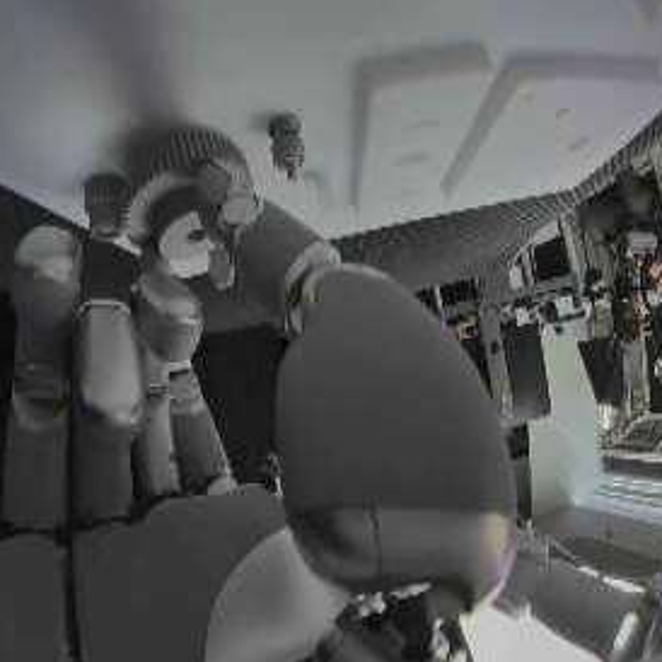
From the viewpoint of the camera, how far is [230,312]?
0.487m

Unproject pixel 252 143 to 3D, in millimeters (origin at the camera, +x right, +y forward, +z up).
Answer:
(-33, 133, 67)

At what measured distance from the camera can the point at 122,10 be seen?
0.189 feet

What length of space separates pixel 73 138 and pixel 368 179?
15.0cm

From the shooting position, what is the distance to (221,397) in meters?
1.605

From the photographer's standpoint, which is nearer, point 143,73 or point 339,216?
point 143,73

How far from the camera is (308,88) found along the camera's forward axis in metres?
0.111

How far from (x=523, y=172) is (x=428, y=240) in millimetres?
143

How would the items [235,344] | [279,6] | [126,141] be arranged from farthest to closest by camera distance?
[235,344] > [126,141] > [279,6]

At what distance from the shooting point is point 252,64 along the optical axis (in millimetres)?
93

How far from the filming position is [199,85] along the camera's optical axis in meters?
0.094

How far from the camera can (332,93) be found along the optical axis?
116 mm

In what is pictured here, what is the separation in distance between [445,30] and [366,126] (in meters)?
0.048

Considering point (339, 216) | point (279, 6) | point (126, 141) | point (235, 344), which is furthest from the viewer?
point (235, 344)

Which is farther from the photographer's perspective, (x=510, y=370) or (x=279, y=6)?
(x=510, y=370)

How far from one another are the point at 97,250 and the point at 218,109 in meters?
0.151

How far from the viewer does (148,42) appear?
70 millimetres

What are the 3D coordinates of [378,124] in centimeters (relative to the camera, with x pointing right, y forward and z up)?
(2.3, 13.2, 7.0)

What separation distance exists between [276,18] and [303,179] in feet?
0.311

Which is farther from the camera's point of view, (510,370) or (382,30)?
(510,370)

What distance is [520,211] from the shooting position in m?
0.312

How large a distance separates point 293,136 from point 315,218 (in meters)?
0.107

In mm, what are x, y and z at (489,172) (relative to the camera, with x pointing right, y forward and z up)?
(115, 211, 84)
